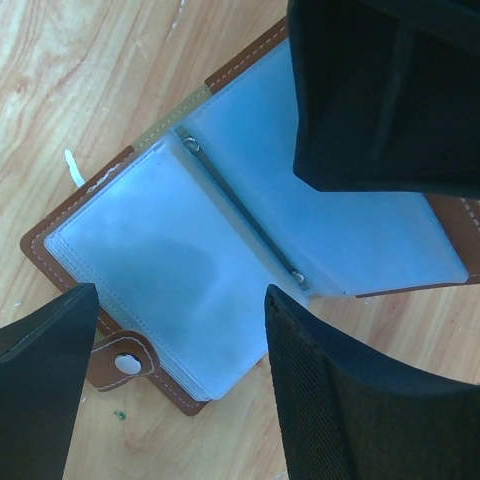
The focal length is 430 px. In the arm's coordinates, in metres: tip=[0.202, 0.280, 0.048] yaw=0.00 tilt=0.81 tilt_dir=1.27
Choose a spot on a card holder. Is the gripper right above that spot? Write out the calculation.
Card holder: at (195, 225)
Where the gripper would land: (166, 285)
Error right in the image ≈ 0.012 m
Error up in the image ≈ 0.023 m
Image right, in the arm's axes = (cos(yaw), sin(yaw)) = (cos(0.00), sin(0.00)) = (1.000, 0.000)
Image up, in the arm's axes = (-sin(yaw), cos(yaw)) = (0.000, 1.000)
Move = error right × image right + error up × image up = 0.012 × (1.000, 0.000) + 0.023 × (0.000, 1.000) = (0.012, 0.023) m
Target = tip + move = (0.202, 0.280) + (0.012, 0.023) = (0.214, 0.303) m
Length of the move = √(0.012² + 0.023²) = 0.026 m
Lined up (within 0.02 m)? 0.026 ≥ 0.02, so no
